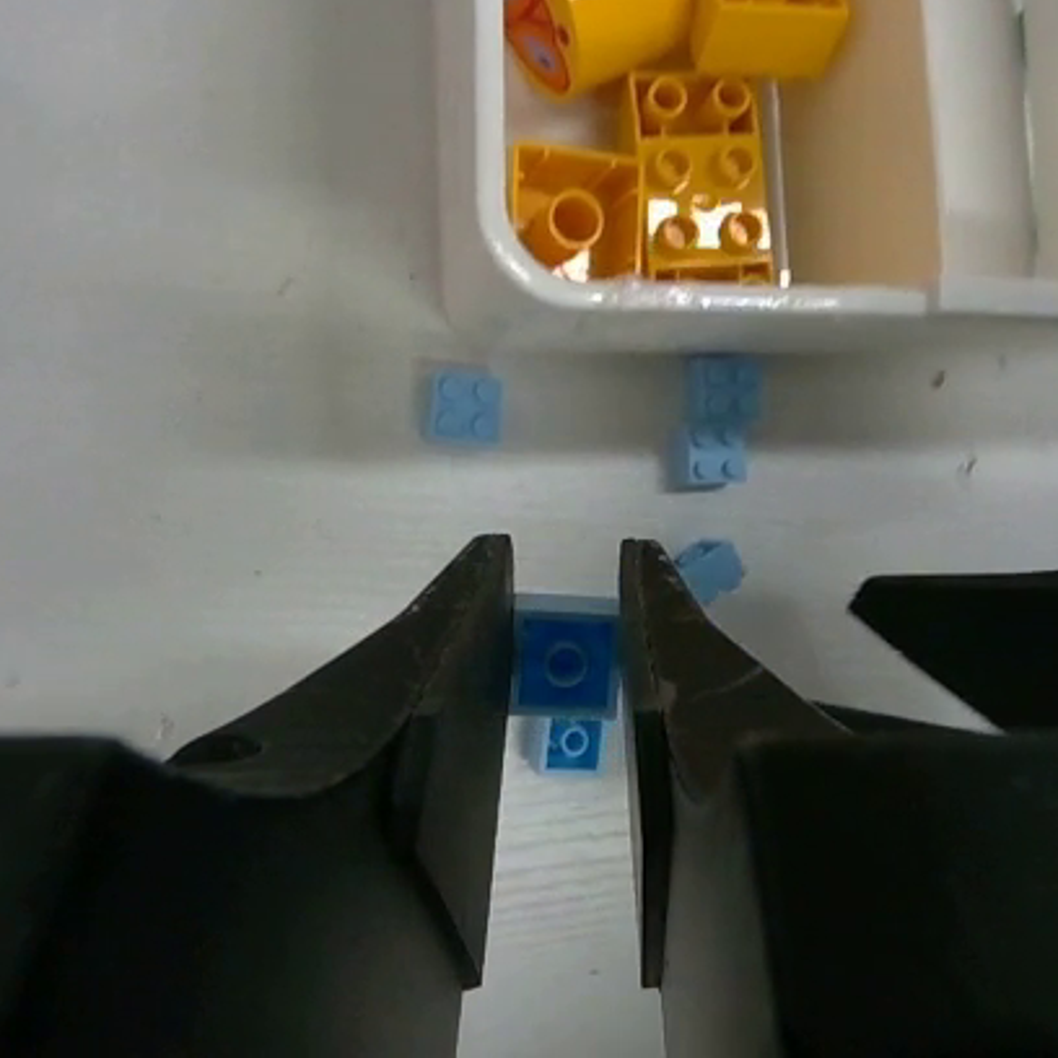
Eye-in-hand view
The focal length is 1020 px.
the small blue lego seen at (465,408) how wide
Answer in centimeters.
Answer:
1.7 cm.
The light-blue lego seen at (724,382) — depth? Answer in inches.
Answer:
10.1 in.
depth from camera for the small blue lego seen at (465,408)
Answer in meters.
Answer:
0.234 m.
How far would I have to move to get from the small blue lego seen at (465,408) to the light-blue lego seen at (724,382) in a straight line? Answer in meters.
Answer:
0.067 m.
